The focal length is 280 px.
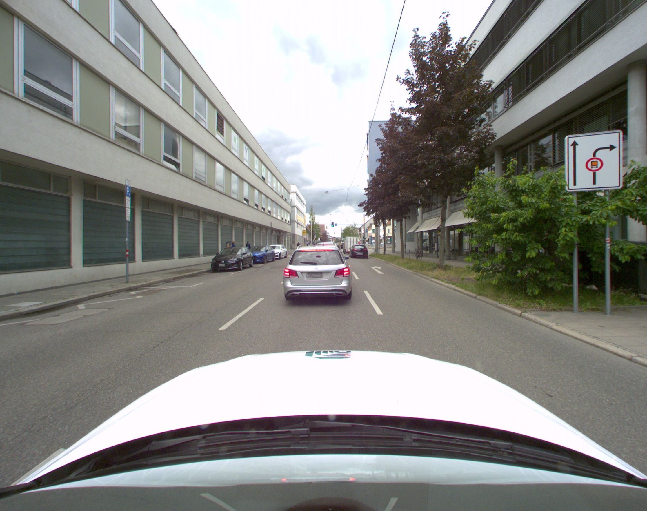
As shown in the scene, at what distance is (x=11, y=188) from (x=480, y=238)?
1427 cm

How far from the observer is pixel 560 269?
7774 millimetres

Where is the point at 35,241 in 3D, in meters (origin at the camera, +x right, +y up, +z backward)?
(-9.65, 0.48, -9.43)

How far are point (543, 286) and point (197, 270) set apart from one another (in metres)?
15.7

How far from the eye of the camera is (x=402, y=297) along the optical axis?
26.7ft

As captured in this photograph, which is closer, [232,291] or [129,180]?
[232,291]

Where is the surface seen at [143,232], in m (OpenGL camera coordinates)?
(-9.49, 1.22, -14.82)

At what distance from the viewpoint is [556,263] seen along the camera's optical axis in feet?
25.5

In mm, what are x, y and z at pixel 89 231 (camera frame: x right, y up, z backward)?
(-9507, 969, -11402)

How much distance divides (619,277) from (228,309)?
960 cm

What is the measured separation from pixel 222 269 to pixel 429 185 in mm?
12334

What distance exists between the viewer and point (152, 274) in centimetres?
1414

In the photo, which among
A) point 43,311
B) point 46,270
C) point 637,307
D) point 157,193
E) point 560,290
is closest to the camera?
point 637,307

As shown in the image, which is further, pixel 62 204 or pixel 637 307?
pixel 62 204

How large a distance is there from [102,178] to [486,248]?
13789 millimetres

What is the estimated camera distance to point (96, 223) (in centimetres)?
1180

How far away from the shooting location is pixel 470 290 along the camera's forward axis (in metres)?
8.71

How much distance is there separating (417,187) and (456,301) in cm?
1198

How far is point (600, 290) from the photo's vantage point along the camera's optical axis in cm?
730

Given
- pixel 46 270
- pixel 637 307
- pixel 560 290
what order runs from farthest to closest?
pixel 46 270
pixel 560 290
pixel 637 307

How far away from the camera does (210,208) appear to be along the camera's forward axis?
20424 millimetres

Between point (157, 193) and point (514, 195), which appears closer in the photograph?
point (514, 195)

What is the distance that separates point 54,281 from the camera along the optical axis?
32.9 feet
